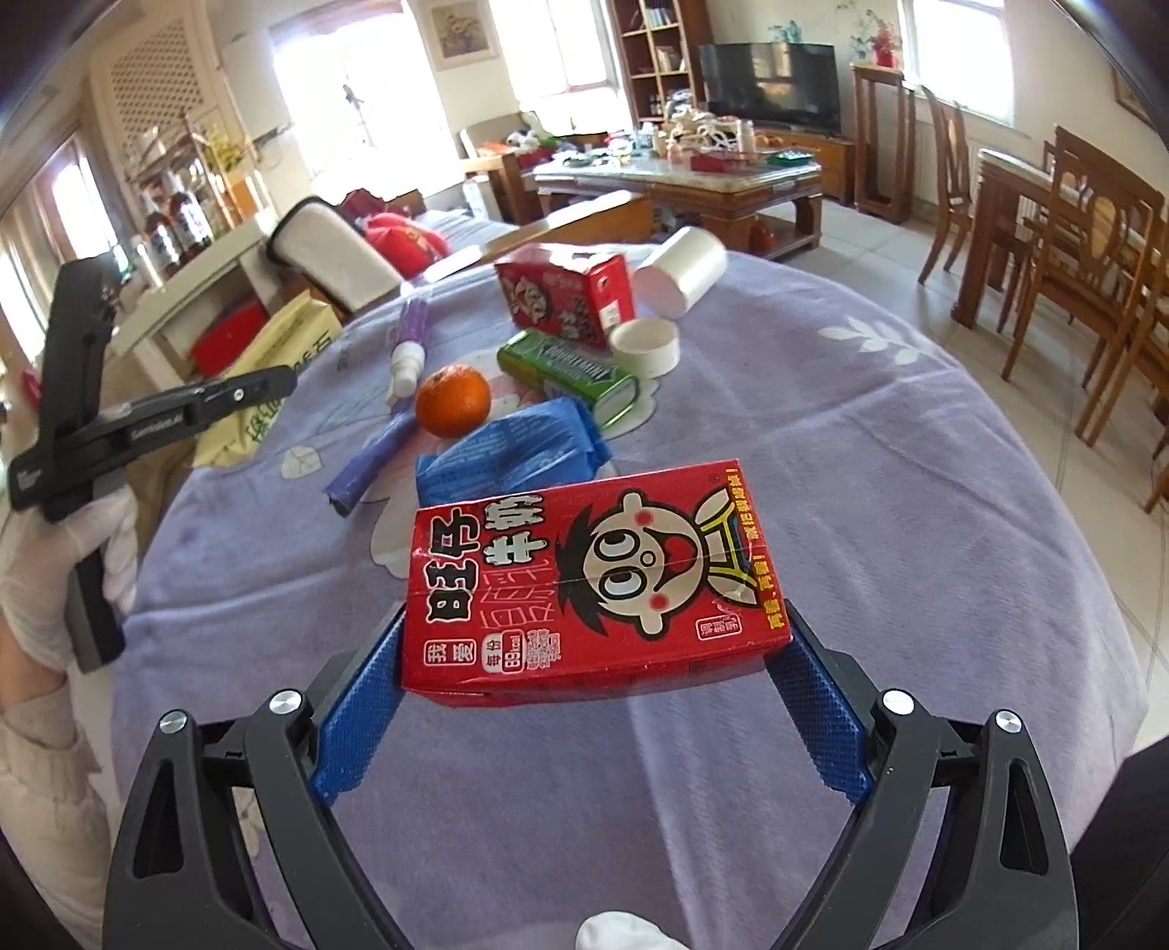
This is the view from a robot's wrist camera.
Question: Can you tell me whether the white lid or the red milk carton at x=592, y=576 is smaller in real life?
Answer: white lid

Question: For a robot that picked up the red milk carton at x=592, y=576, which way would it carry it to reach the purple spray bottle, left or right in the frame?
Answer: left

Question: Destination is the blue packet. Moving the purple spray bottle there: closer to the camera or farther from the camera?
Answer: closer

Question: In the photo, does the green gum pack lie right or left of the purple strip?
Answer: right

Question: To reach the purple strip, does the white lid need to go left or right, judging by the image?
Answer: left

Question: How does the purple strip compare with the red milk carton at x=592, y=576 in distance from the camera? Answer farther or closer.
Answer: farther

